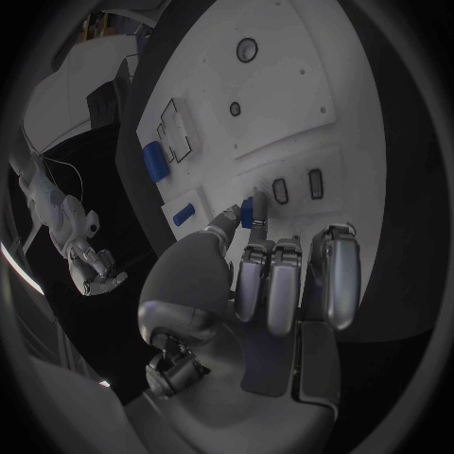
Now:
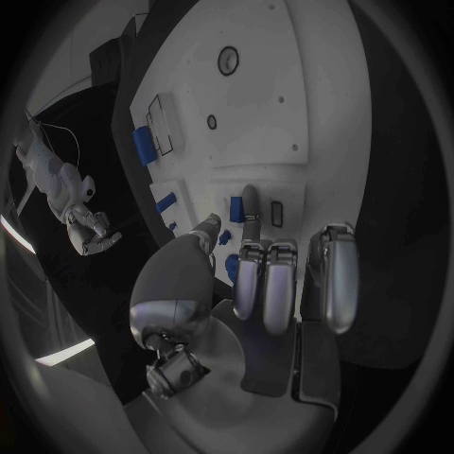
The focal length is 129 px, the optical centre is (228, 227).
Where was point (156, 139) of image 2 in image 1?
[169, 149]
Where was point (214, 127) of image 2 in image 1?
[237, 113]
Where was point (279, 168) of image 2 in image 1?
[309, 137]
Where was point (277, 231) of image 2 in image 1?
[317, 204]
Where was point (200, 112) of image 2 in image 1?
[221, 103]
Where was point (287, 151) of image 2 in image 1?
[316, 116]
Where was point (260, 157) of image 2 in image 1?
[291, 128]
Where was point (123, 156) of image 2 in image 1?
[130, 188]
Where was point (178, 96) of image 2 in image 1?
[192, 99]
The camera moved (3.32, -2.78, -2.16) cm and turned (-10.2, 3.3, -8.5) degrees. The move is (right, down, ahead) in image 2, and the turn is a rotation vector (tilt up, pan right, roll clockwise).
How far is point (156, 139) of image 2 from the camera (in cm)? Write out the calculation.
In image 1: (169, 149)
Lens distortion: too large to triangulate
Depth by eye: about 17.6 cm
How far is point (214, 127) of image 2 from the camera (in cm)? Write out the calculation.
In image 1: (237, 113)
Lens distortion: too large to triangulate
Depth by eye: about 11.5 cm
